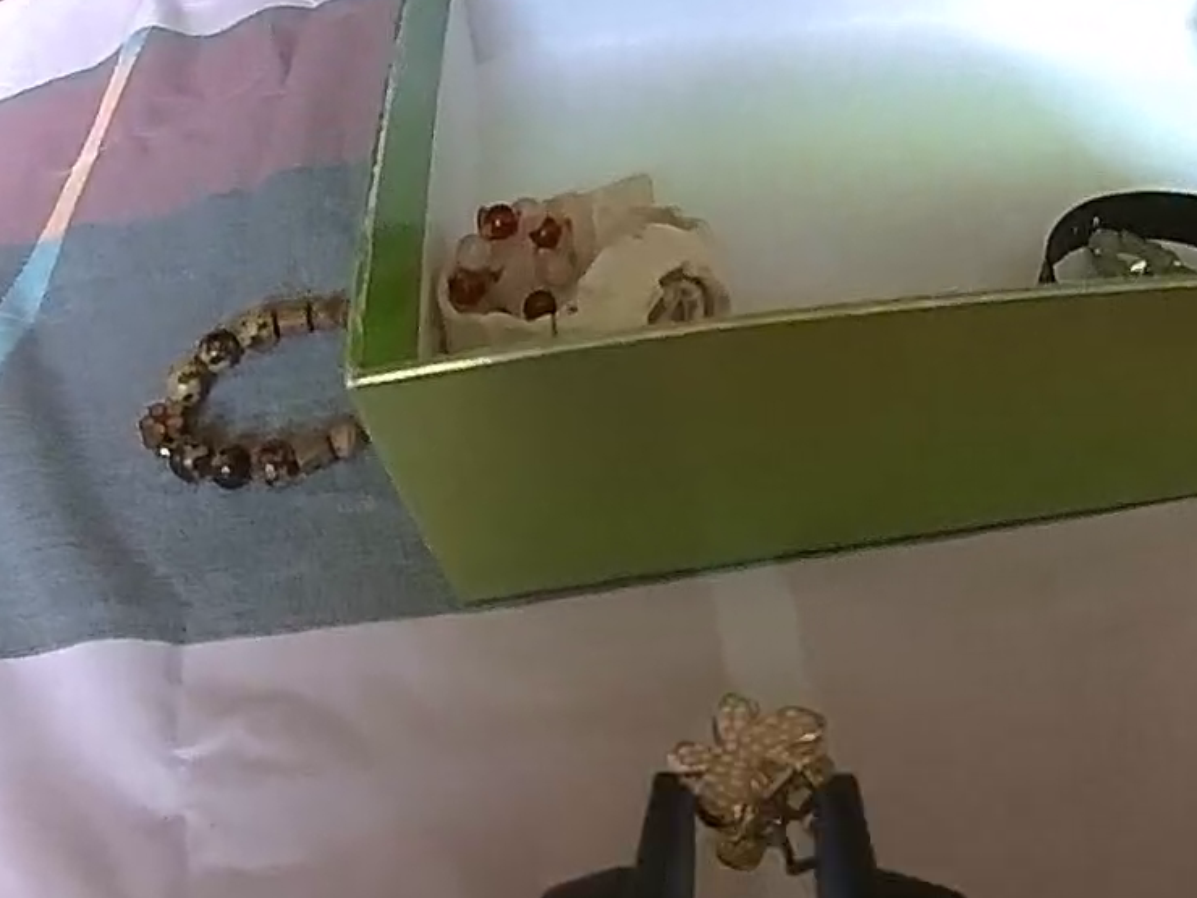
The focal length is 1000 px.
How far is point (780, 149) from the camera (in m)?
0.27
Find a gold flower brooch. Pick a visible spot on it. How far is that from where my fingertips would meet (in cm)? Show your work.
Where the fingertips would meet: at (745, 812), depth: about 13.1 cm
Gold flower brooch: at (748, 761), depth: about 13.0 cm
Forward = object depth - fingertip depth = 13.0 - 13.1 = -0.1 cm
Right of the fingertips: about 0.0 cm
Down from the fingertips: about -0.7 cm
Distance = sqrt(forward^2 + right^2 + down^2) = sqrt((-0.1)^2 + 0.0^2 + (-0.7)^2) = 0.7 cm
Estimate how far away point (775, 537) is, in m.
0.20
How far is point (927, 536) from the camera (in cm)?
20.8
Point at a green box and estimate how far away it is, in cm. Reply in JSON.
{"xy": [909, 461], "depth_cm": 18.1}
